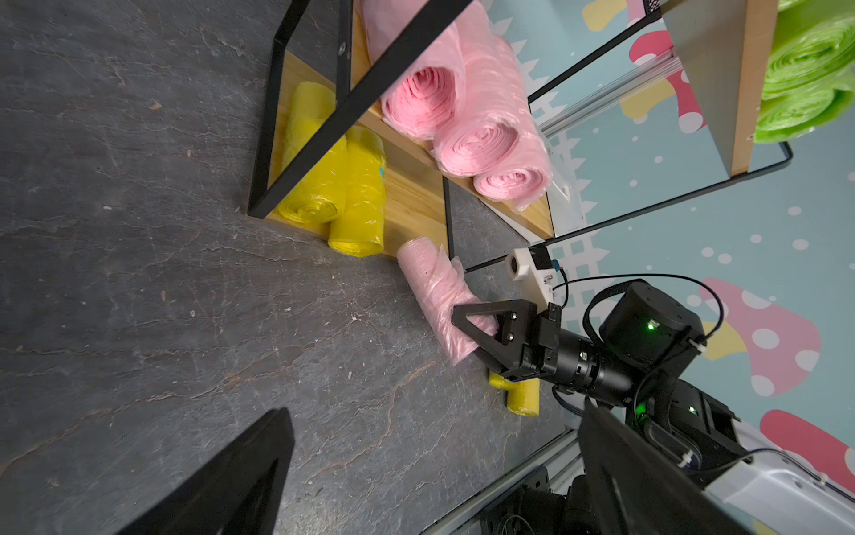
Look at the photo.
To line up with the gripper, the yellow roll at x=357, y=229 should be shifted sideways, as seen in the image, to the right.
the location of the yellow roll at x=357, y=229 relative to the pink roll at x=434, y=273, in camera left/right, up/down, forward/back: 0.078 m to the left, 0.043 m up and 0.025 m back
